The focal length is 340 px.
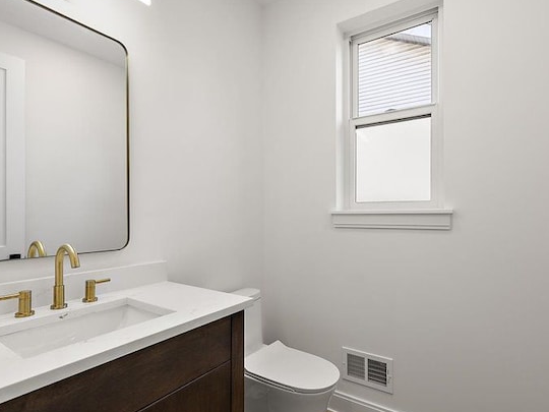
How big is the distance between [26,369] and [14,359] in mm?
84

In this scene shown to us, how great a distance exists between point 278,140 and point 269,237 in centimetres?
65

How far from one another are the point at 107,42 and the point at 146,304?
3.57ft

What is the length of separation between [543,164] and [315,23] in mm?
1442

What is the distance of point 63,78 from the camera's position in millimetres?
1276

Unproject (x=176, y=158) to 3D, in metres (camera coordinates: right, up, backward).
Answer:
(-0.50, 0.24, -1.69)

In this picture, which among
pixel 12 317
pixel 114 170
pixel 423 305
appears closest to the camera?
pixel 12 317

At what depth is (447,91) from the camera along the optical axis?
1.70 m

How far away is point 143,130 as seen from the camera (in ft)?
5.05

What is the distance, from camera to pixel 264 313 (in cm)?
230

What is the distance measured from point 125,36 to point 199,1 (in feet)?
1.90

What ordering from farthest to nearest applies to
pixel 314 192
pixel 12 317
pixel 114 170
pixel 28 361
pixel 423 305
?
pixel 314 192 > pixel 423 305 > pixel 114 170 > pixel 12 317 > pixel 28 361

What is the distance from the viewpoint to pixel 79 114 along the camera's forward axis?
132 cm

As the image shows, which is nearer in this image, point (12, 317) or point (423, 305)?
point (12, 317)

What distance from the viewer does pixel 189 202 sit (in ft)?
5.75

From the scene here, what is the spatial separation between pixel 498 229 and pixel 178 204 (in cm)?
152

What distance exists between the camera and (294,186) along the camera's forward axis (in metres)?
2.17

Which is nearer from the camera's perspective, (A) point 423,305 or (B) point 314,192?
(A) point 423,305

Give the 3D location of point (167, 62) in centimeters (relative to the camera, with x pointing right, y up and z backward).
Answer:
(-53, 70, -166)

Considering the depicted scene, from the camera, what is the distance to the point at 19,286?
110cm

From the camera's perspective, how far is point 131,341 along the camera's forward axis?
83cm

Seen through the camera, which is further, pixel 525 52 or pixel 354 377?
pixel 354 377

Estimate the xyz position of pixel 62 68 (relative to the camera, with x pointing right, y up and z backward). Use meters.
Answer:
(-0.81, 0.52, -1.28)
